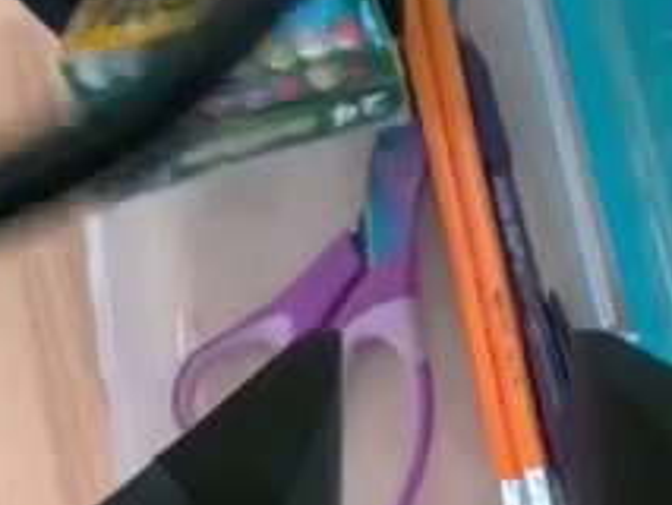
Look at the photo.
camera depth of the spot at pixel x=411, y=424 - 28 cm.
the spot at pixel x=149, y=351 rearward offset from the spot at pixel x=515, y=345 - 5 cm.
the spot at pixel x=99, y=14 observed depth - 24 cm.
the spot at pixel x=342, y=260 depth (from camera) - 29 cm.
